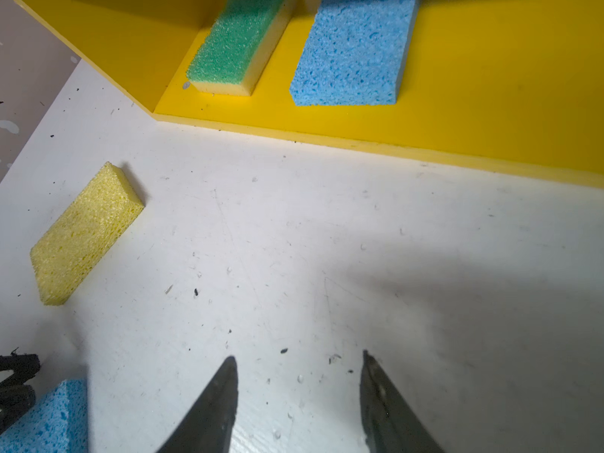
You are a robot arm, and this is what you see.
What's the range from the camera to pixel <481, 42>?
[A] 10.8 centimeters [B] 7.4 centimeters [C] 15.8 centimeters [D] 23.2 centimeters
C
how far away is pixel <538, 95> from the camera in this shot
[A] 13.6 centimeters [B] 9.1 centimeters
A
pixel <32, 146> or pixel <114, 296> nearer to camera
[A] pixel <32, 146> [B] pixel <114, 296>
B
State how much farther from the camera pixel <174, 50> is than pixel <121, 285>.
[A] 2.6 centimeters [B] 5.3 centimeters [C] 1.2 centimeters [D] 0.6 centimeters
B
Find the distance between pixel <288, 23> and the camera.
[A] 234.2 centimeters [B] 108.7 centimeters [C] 23.4 centimeters [D] 50.5 centimeters
C
